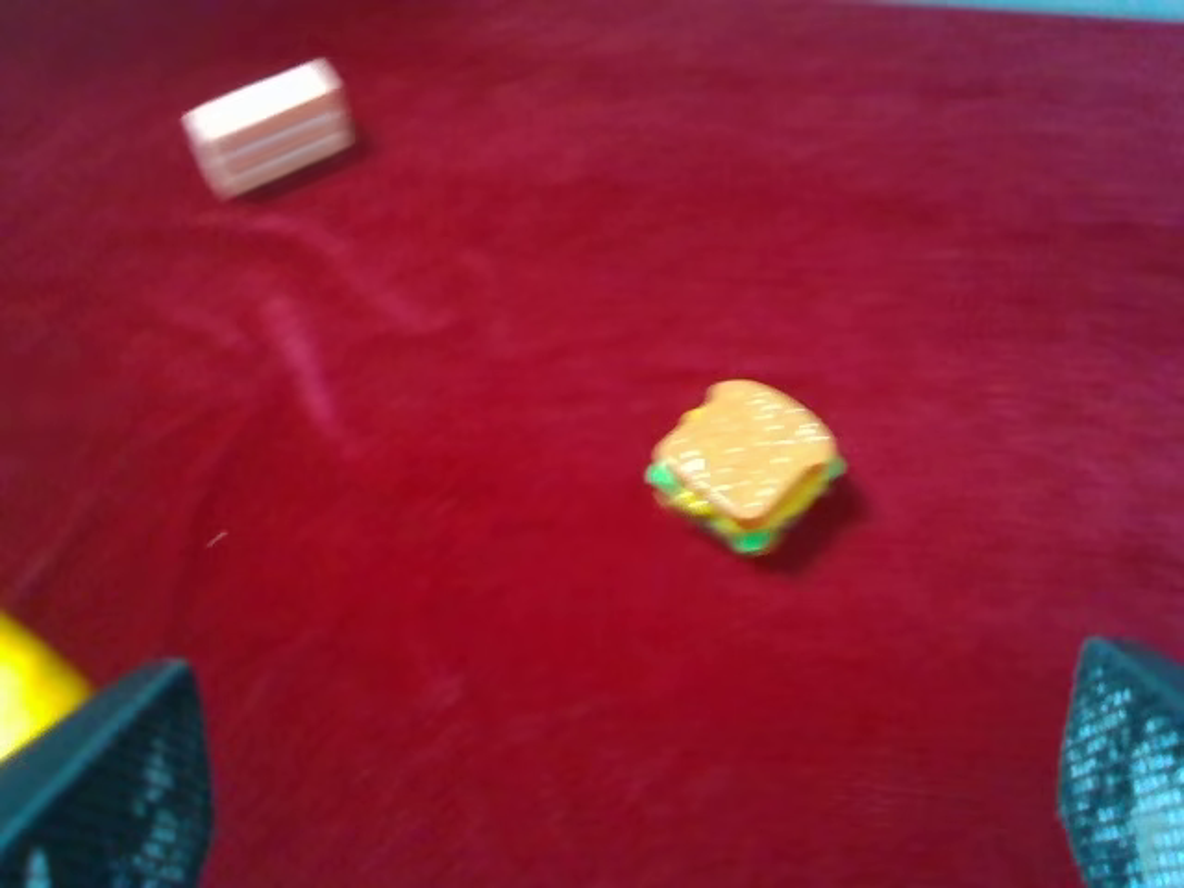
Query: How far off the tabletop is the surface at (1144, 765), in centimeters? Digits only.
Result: 26.9
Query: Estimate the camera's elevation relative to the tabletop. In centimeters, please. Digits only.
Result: 36.8
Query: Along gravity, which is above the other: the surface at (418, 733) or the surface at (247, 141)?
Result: surface at (247, 141)
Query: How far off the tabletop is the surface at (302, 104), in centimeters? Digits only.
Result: 3.2
